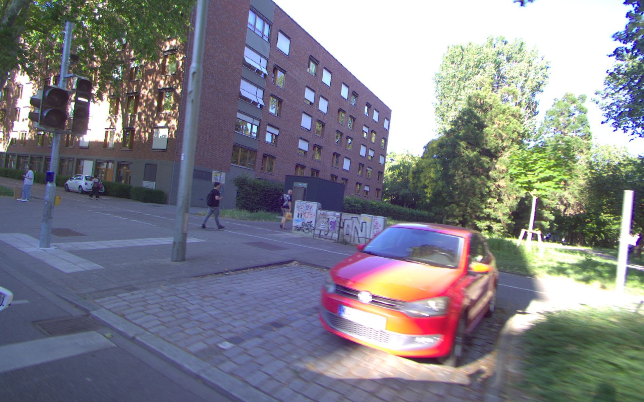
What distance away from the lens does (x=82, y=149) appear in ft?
112

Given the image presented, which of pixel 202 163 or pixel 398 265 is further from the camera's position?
pixel 202 163

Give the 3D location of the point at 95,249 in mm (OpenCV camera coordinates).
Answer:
(-5004, 838, 7279)

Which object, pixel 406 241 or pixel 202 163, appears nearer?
pixel 406 241

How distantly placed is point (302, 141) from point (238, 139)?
33.8ft

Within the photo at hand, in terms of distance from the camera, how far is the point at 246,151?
34.7 meters

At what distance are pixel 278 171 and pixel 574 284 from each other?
100 ft

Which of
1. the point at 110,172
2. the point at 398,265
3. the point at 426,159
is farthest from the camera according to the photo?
the point at 426,159

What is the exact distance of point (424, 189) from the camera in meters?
34.7

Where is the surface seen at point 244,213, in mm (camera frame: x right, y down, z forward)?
(-4822, 196, 20255)

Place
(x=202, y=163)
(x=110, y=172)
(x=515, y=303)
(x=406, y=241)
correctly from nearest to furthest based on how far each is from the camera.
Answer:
1. (x=406, y=241)
2. (x=515, y=303)
3. (x=202, y=163)
4. (x=110, y=172)

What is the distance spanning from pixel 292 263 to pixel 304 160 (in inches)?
1309

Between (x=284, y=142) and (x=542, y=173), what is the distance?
90.4 ft

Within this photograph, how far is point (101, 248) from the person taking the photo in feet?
24.4

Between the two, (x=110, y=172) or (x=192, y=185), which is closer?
(x=192, y=185)

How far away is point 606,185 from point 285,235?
31052 mm

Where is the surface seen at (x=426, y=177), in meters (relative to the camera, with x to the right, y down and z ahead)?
(10.70, -3.24, 34.52)

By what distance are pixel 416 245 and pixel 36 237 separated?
341 inches

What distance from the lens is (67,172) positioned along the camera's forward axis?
36.0 metres

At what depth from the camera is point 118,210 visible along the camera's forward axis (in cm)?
1648

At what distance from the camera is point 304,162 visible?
4082 cm

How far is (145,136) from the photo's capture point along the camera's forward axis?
2822cm

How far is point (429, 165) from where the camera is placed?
116 ft
